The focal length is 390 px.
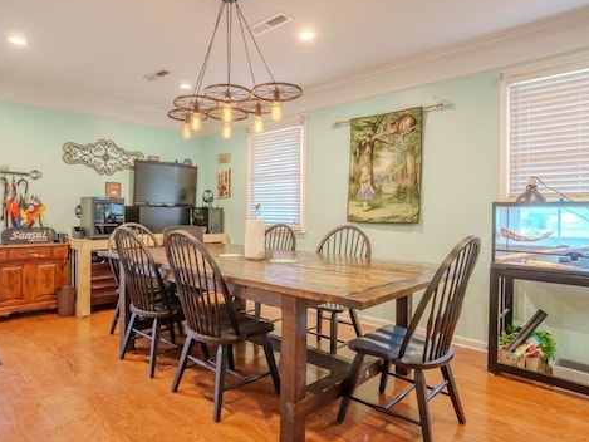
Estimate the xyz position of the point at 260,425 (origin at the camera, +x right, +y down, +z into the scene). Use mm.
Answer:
(-187, 1074, 2060)

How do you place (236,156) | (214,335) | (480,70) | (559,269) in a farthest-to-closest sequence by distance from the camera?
1. (236,156)
2. (480,70)
3. (559,269)
4. (214,335)

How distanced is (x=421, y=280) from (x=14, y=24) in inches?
129

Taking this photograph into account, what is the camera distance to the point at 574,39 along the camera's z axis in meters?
2.91

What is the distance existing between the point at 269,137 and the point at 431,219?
2246 mm

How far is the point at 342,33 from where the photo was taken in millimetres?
3005

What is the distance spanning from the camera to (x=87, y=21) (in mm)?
2639

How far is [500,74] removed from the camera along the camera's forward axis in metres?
3.20

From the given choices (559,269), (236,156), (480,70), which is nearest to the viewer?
(559,269)

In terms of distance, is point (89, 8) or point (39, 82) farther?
point (39, 82)

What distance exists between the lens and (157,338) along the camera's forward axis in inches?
102

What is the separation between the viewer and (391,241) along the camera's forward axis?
385 cm

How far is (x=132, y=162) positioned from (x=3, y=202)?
154 cm

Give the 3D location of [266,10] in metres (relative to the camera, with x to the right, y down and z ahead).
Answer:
(-0.20, -1.44, 2.60)

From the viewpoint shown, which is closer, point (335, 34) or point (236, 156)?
point (335, 34)

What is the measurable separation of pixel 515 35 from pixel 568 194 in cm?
124

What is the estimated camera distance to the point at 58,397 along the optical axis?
2211 millimetres

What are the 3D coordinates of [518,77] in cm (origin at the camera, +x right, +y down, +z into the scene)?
(170, -111, 314)

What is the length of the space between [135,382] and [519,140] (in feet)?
10.9

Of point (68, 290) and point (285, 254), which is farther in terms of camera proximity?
point (68, 290)

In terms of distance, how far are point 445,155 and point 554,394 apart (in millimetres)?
1903

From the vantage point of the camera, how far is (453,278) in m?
1.88

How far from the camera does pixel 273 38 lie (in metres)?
3.02
